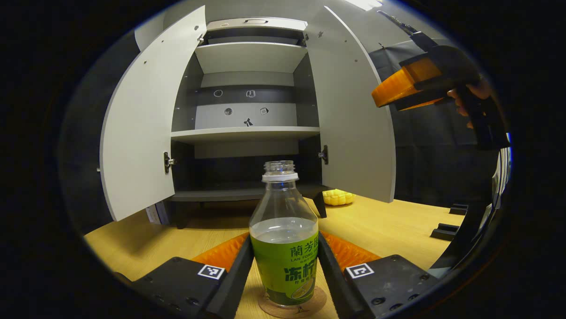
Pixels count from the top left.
In this image, the depth of the cabinet seen at [247, 132] is roughly 424 millimeters.
In this image, the depth of the table seen at [388, 226] is roughly 343 millimeters.
In this image, the depth of the point at [266, 248] is roughly 96 millimeters.
In this image, the depth of the point at [386, 185] is roughly 231 millimeters.
In this image, the depth of the point at [225, 142] is roughly 601 millimeters.
In this image, the depth of the point at [211, 258] is roughly 80 millimeters.
Of the point at [261, 59] and the point at [407, 135], the one farther from the camera is the point at [407, 135].
